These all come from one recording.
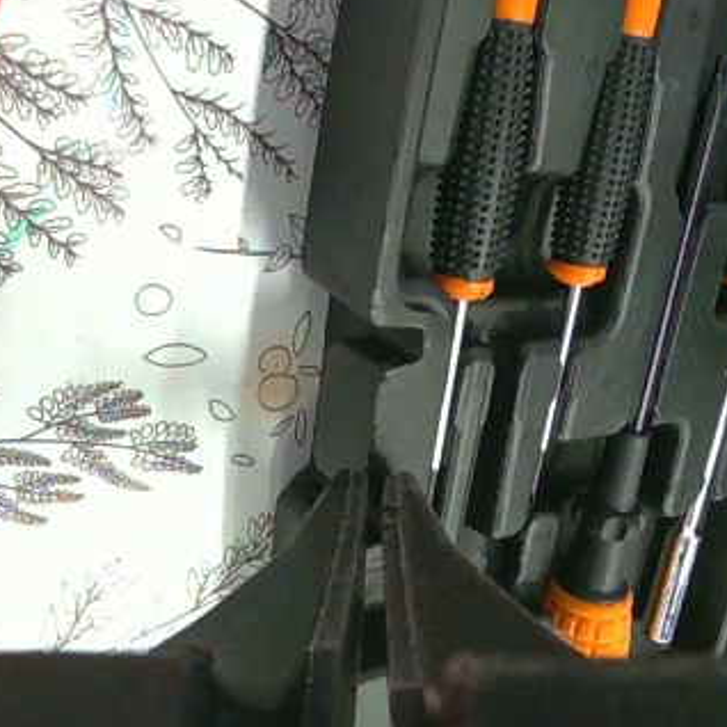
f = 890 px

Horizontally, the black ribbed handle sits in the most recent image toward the right.
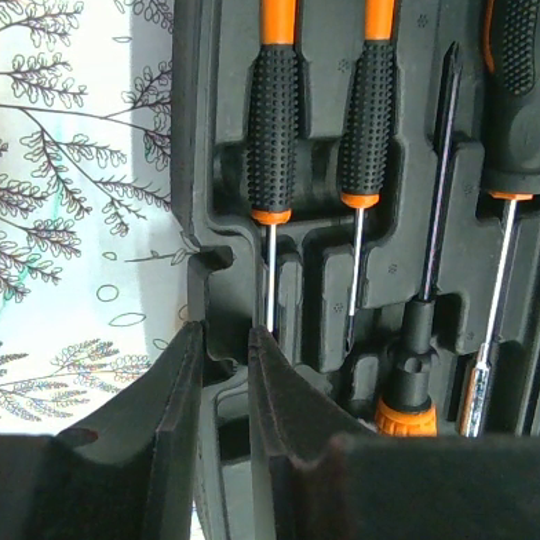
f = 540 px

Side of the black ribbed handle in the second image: right.
